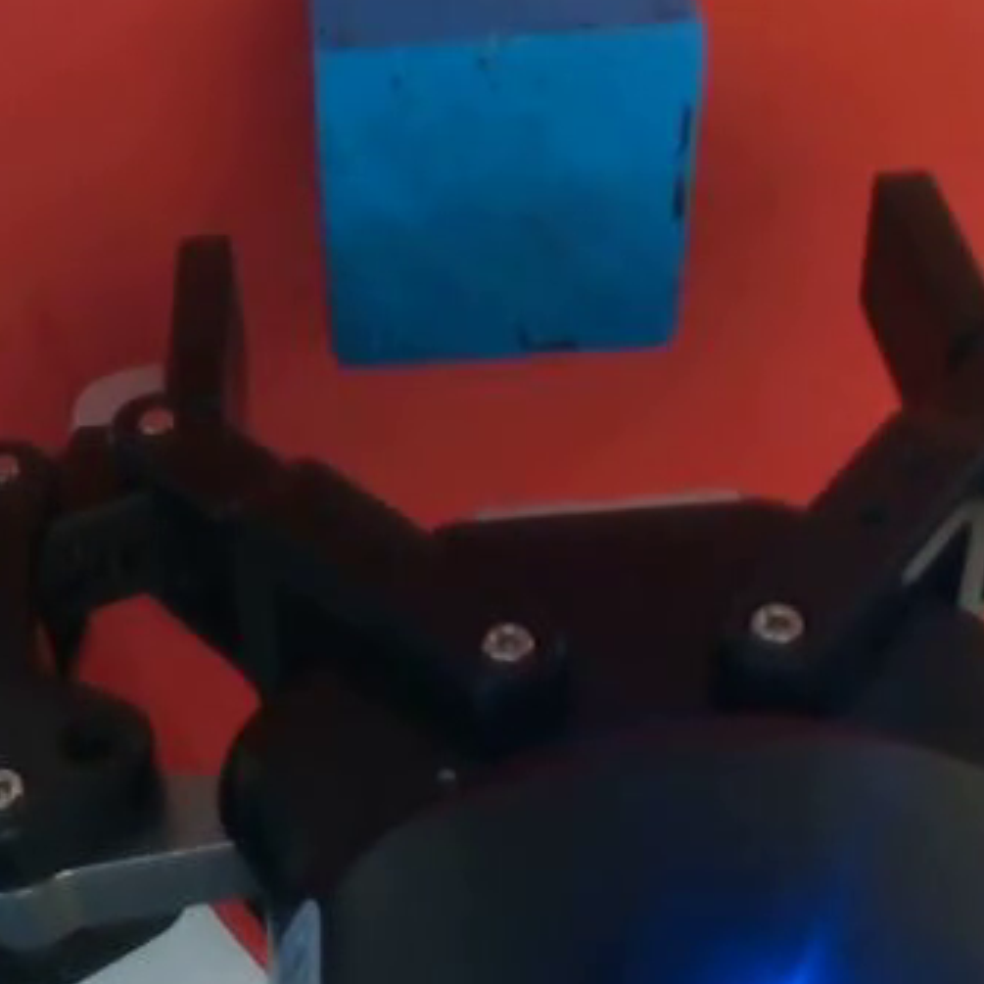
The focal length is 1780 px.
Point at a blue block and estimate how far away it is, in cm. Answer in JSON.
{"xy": [509, 33], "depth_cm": 21.7}
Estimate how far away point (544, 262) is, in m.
0.237
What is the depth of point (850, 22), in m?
0.276
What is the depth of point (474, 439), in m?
0.326
